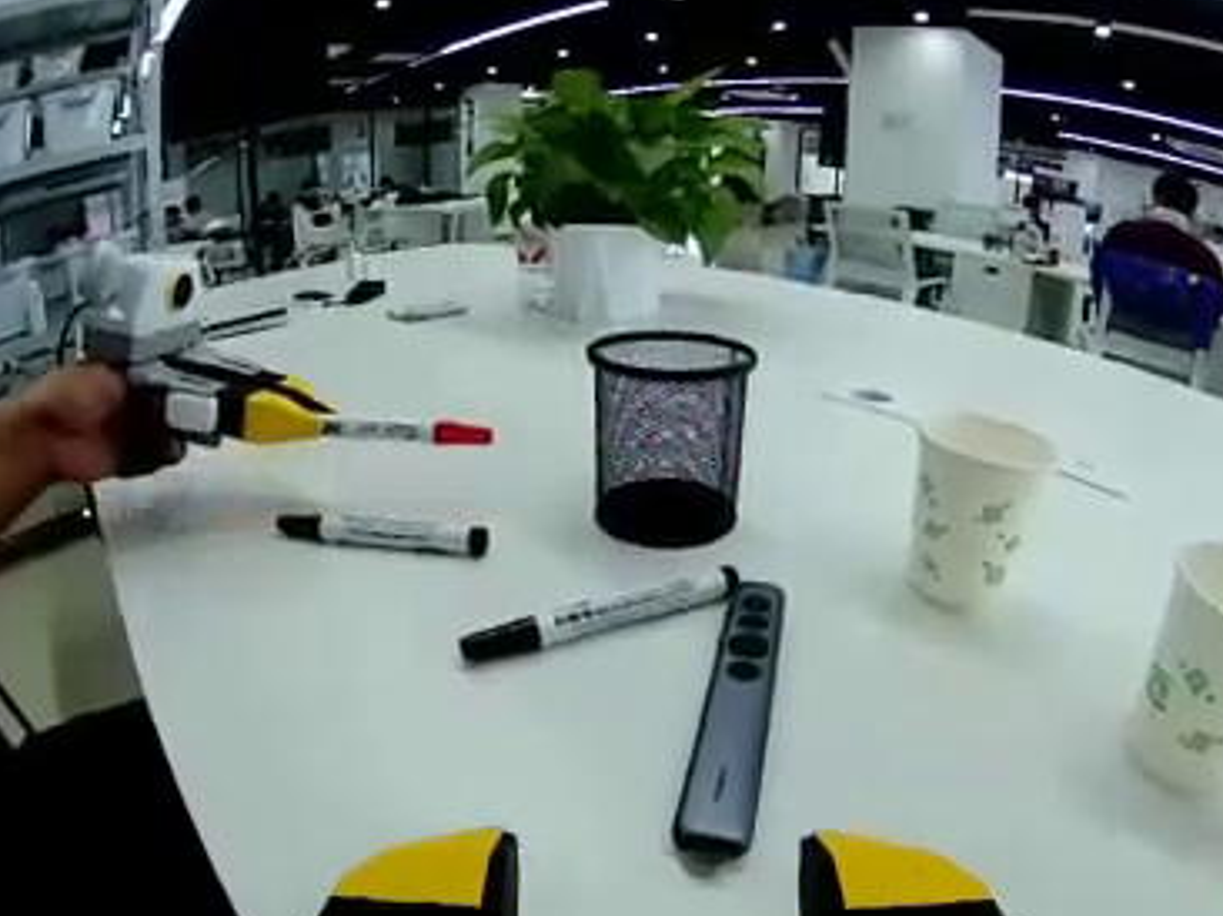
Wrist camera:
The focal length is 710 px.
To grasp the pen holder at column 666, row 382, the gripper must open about 75 millimetres.
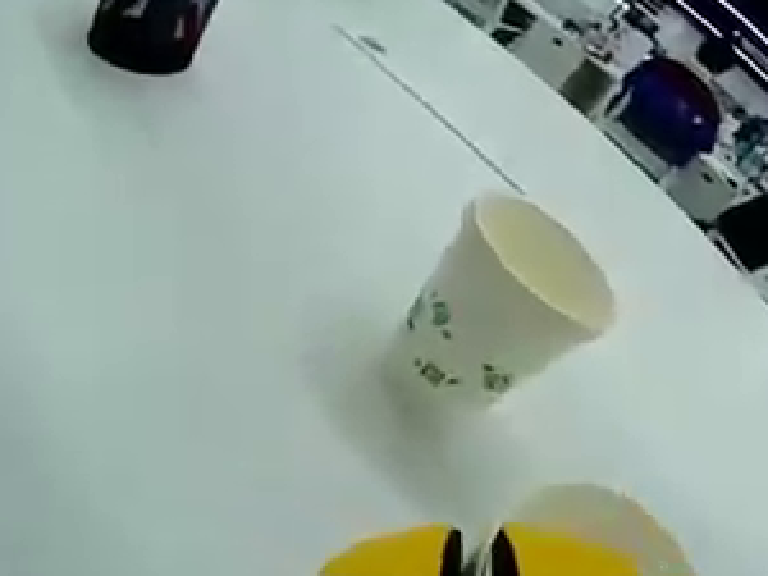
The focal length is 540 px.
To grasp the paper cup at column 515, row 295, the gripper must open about 59 millimetres.
